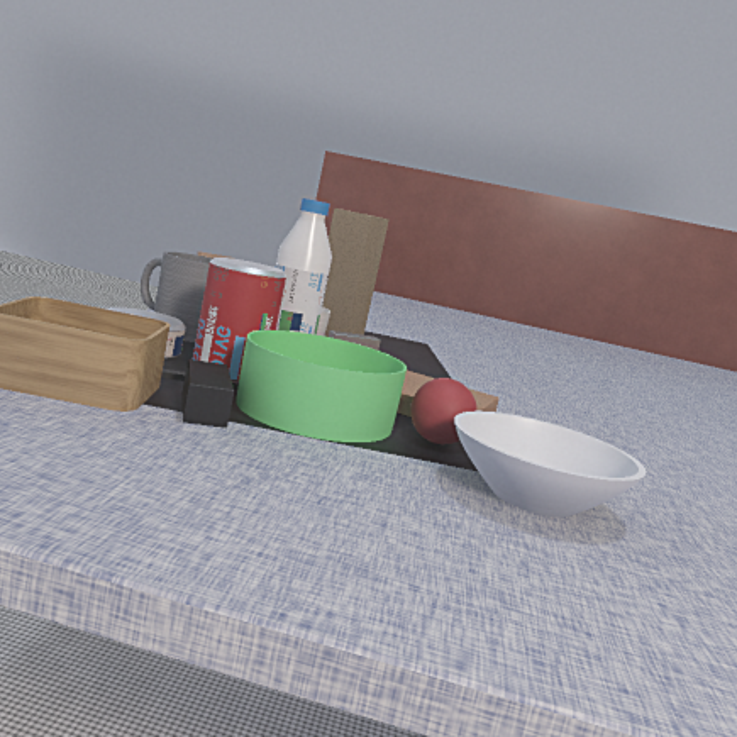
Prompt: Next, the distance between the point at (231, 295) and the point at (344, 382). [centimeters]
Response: 16.1 cm.

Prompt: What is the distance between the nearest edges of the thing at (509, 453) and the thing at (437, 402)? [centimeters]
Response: 2.0 cm.

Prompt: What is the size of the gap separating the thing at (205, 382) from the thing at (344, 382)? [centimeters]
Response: 1.2 cm.

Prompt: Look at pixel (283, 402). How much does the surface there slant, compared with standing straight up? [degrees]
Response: 1°.

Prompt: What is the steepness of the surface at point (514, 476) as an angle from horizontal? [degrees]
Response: 51°.

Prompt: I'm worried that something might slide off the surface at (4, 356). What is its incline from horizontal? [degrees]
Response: 90°.

